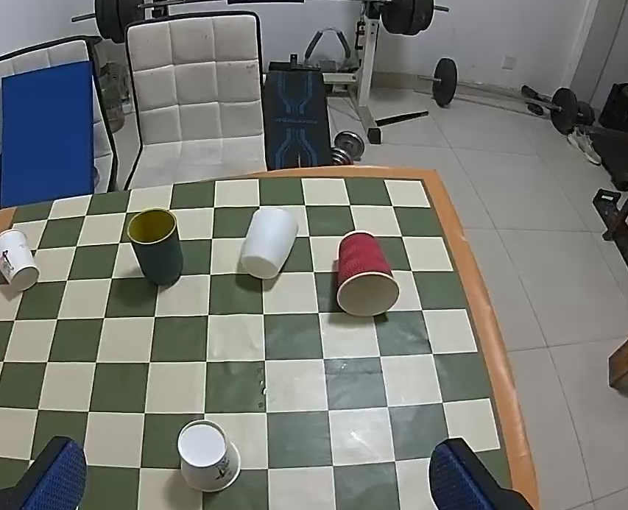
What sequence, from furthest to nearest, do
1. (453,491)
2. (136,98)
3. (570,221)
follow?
(570,221), (136,98), (453,491)

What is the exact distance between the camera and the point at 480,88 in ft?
8.871

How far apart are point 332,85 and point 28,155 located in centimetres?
178.4

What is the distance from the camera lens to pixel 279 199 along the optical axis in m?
0.810

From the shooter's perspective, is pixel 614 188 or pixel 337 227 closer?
pixel 337 227

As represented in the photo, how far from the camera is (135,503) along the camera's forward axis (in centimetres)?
45.5

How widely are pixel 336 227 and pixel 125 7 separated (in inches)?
61.90

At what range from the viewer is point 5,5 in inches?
46.32

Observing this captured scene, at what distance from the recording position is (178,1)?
1.788 meters

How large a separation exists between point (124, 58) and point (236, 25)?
1226 millimetres

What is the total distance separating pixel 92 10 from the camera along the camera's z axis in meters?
1.864

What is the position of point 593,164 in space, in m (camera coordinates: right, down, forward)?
(1.751, -0.615, 2.423)

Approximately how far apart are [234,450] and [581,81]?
327.4 centimetres

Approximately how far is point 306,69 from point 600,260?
1.706 m

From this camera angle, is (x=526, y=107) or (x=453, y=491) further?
(x=526, y=107)

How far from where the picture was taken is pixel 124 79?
2183mm

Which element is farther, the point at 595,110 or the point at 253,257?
the point at 595,110

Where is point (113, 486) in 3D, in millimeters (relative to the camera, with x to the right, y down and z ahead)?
(-243, 280, 465)

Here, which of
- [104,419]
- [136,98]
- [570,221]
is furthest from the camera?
[570,221]

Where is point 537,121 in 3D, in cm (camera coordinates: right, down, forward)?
(148.2, -91.2, 265.3)

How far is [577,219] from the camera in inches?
80.33

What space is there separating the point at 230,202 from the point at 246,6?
1744mm

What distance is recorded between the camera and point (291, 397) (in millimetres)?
569
